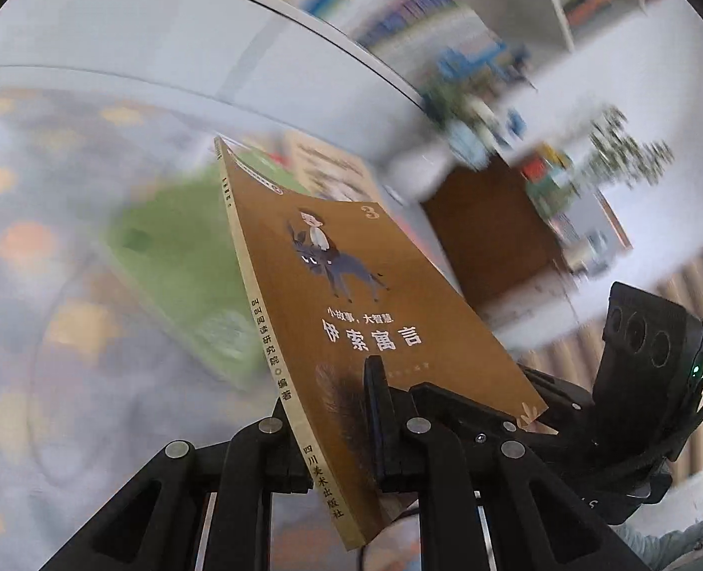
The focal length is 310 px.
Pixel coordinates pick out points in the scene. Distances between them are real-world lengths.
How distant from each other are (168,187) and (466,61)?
542 millimetres

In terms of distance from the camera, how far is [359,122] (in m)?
0.537

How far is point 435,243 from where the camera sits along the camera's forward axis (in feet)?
2.201

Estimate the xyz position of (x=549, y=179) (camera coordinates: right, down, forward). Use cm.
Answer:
(63.5, -33.8, 79.8)

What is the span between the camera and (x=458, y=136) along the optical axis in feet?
1.640

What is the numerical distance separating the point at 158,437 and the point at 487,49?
2.543ft

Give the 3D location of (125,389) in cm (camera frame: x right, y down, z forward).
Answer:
(-15.1, 6.9, 15.7)

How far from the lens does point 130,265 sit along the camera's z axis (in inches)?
7.77

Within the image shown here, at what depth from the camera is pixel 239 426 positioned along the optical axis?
204 millimetres

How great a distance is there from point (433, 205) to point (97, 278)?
686 millimetres

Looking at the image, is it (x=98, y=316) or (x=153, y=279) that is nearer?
(x=98, y=316)

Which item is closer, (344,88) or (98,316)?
(98,316)

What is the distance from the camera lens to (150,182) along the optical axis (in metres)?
0.242

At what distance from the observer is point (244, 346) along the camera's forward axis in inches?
9.49

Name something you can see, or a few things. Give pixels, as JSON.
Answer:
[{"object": "patterned floor mat", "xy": [22, 253]}]

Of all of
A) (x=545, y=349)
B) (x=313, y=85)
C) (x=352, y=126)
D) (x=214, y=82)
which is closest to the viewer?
(x=214, y=82)

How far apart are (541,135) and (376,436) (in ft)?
3.097

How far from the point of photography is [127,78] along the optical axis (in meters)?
0.269
